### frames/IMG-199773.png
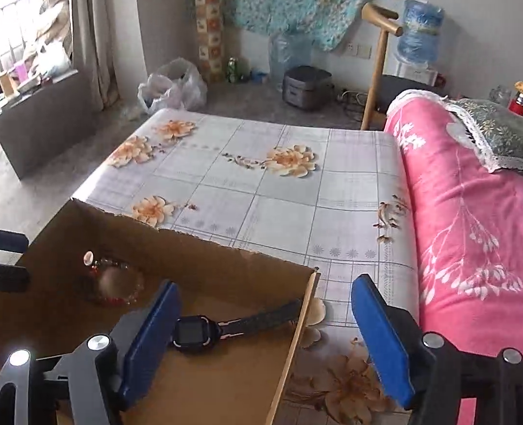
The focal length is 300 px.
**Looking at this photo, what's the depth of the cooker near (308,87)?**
154.9 centimeters

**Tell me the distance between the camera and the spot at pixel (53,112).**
124.9 centimeters

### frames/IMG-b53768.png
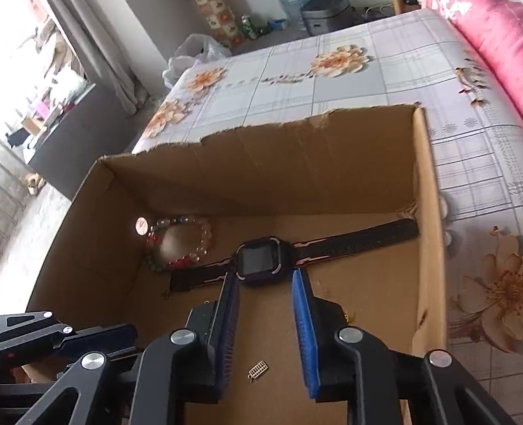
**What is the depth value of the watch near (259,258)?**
25.4 centimeters

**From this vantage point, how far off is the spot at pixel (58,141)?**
123.4 centimeters

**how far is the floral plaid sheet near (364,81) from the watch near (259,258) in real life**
28.5 centimeters

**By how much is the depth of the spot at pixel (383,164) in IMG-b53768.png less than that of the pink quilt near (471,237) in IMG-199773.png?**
17.1 centimeters

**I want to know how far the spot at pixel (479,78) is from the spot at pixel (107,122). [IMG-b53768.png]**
166.9 centimeters

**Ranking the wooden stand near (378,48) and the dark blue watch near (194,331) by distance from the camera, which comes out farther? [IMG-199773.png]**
The wooden stand

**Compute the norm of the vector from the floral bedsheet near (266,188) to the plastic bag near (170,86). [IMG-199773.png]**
138.4 centimeters

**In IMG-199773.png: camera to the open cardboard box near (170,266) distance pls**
34.0 centimeters

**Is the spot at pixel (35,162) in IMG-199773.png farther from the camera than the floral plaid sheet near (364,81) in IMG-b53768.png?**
Yes

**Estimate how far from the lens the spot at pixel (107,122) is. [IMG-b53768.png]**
144.9 centimeters

